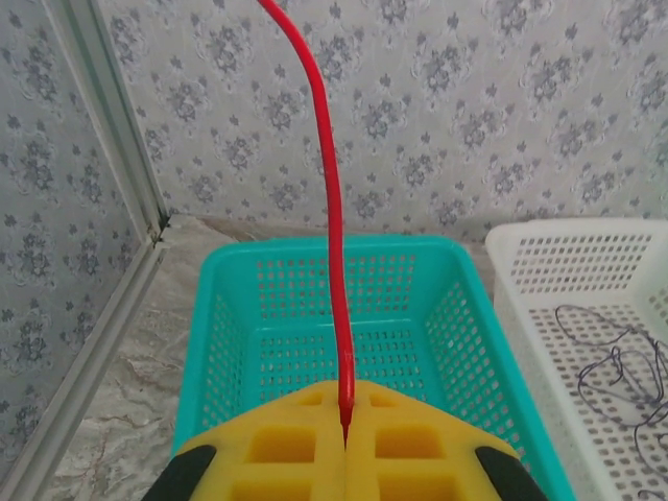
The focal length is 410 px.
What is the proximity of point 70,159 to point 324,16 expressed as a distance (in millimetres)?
306

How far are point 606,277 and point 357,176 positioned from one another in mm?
335

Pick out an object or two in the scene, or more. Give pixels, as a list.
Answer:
- red cable (332,209)

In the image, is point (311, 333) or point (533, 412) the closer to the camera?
point (533, 412)

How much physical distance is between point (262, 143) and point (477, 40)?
0.27 metres

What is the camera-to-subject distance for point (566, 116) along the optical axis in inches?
18.00

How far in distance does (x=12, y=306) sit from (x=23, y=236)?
0.07 m

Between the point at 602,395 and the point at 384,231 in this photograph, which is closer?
the point at 602,395

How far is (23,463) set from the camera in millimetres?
379

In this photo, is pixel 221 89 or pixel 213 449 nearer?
pixel 213 449

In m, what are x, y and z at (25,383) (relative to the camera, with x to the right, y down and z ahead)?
(-0.309, 0.130, 0.399)

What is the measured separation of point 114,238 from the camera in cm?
53.3

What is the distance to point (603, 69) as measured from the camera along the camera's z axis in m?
0.42

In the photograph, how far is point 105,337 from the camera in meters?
0.47

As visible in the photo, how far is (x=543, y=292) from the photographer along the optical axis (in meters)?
0.50

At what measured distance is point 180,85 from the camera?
467mm

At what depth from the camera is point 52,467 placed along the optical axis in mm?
360

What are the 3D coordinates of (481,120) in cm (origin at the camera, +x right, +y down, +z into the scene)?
(16.4, -15.0, 46.9)
